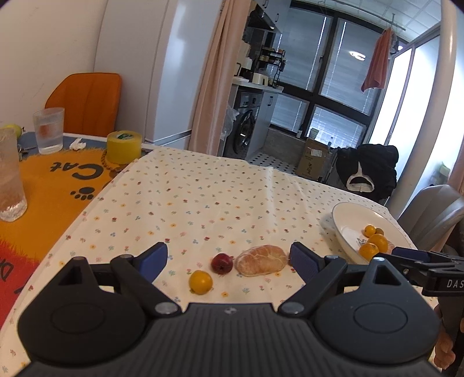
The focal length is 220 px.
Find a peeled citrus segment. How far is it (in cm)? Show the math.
Position in the image: (260, 263)
Opposite edges: (257, 246), (263, 275)
Size in the image = √((263 - 257)² + (275 - 246)²) = 30 px
Physical size ≈ 3.7 cm
Depth = focal length × physical size / size in the image = 220 × 3.7 / 30 = 27.1 cm
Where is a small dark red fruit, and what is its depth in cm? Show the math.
Position in the image: (222, 263)
Opposite edges: (212, 259), (232, 268)
Size in the image = √((232 - 212)² + (268 - 259)²) = 22 px
Physical size ≈ 2.6 cm
Depth = focal length × physical size / size in the image = 220 × 2.6 / 22 = 26.0 cm
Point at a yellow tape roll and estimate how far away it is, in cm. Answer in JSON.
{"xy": [124, 146], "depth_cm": 39.6}
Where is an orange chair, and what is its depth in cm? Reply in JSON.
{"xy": [87, 99], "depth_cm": 79.9}
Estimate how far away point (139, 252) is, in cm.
23.1
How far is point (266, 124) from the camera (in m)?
2.578
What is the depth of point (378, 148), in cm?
109.9
